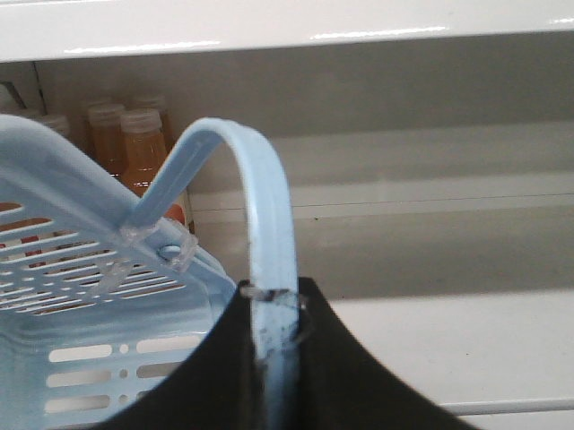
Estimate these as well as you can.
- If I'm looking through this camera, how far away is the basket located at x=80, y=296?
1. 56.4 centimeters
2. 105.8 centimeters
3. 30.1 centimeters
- 3. 30.1 centimeters
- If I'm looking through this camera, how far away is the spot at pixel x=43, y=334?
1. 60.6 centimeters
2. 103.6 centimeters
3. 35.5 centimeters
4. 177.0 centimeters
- 3. 35.5 centimeters
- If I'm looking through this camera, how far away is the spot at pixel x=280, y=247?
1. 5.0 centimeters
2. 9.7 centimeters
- 2. 9.7 centimeters
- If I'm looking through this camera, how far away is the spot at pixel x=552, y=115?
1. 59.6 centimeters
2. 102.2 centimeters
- 1. 59.6 centimeters
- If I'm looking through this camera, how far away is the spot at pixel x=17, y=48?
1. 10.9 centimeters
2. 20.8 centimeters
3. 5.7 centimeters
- 2. 20.8 centimeters
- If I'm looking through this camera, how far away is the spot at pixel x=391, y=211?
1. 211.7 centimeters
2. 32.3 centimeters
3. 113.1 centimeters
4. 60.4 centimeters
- 4. 60.4 centimeters
